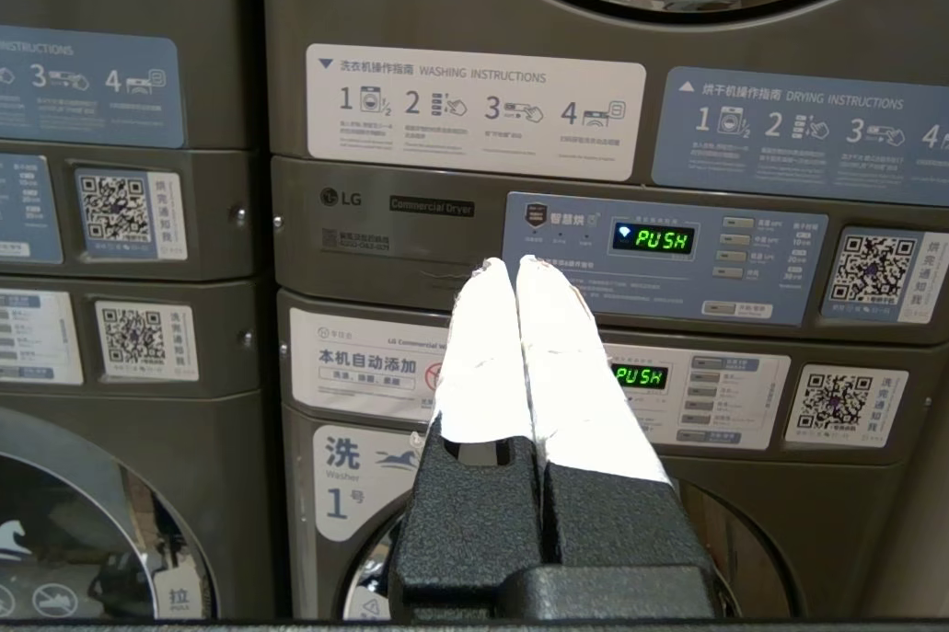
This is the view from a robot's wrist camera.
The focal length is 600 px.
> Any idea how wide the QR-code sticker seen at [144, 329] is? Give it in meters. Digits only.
0.096
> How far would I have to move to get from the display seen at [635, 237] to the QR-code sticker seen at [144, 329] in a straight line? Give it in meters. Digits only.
0.499
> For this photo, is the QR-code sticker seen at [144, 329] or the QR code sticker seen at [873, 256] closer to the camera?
QR code sticker
